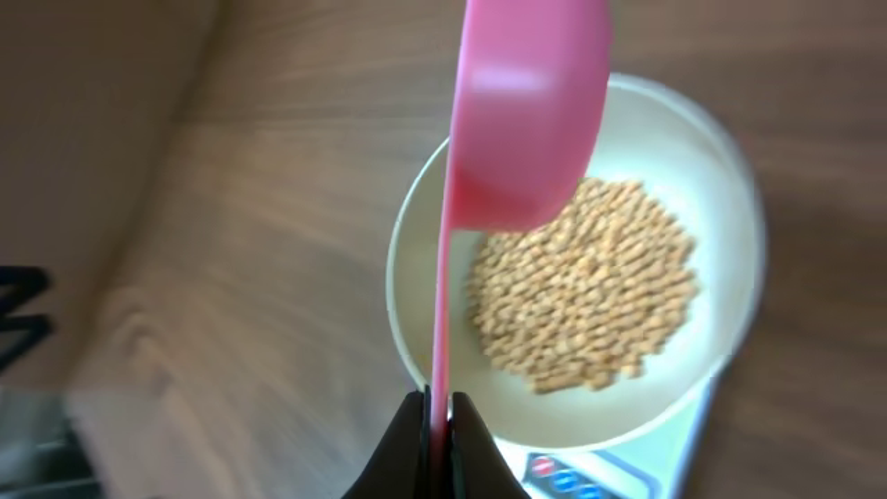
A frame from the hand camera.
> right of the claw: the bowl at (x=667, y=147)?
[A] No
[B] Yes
[B] Yes
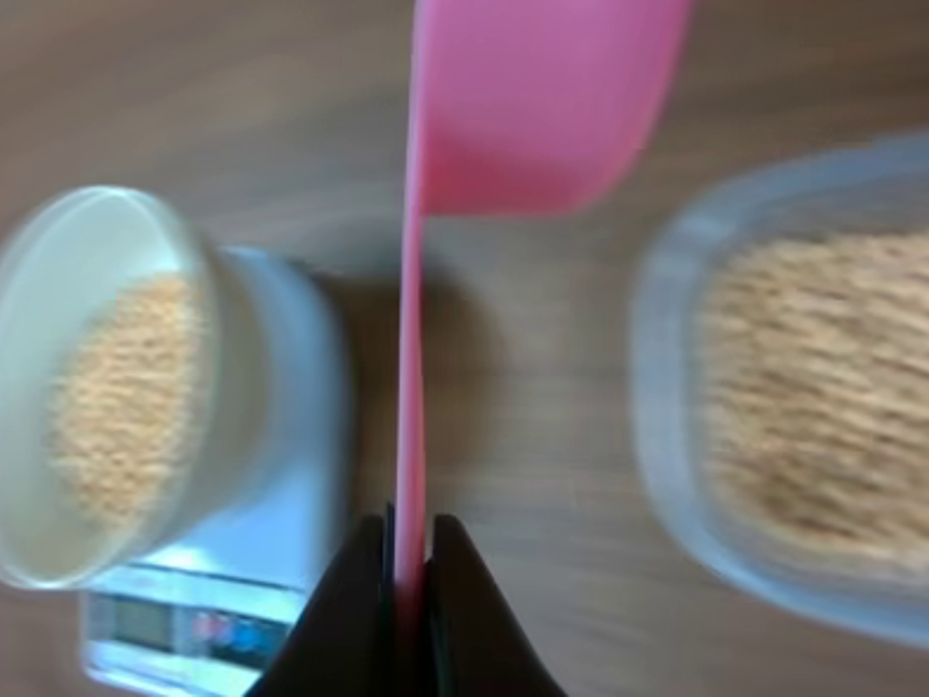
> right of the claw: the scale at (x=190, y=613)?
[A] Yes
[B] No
[B] No
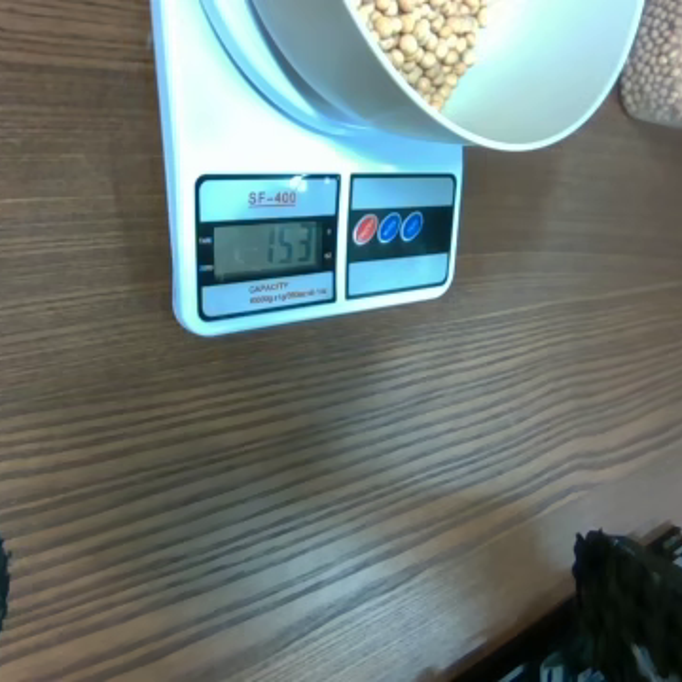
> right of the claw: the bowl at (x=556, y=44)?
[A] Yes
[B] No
[A] Yes
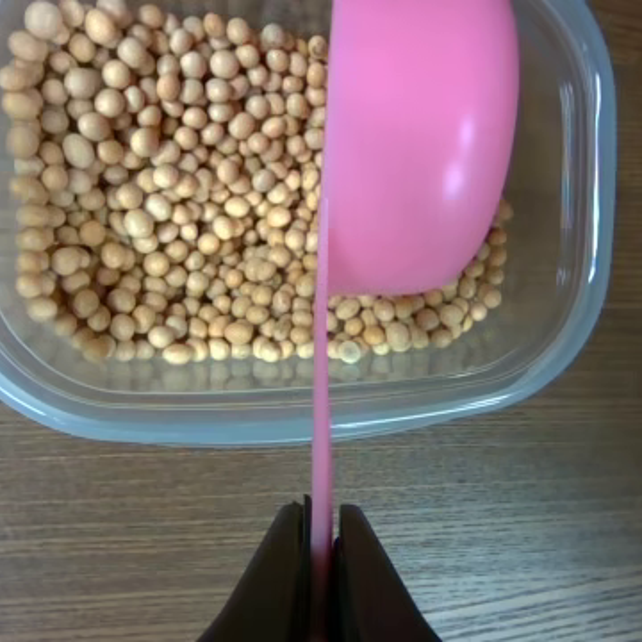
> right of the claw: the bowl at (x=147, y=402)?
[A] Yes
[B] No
[B] No
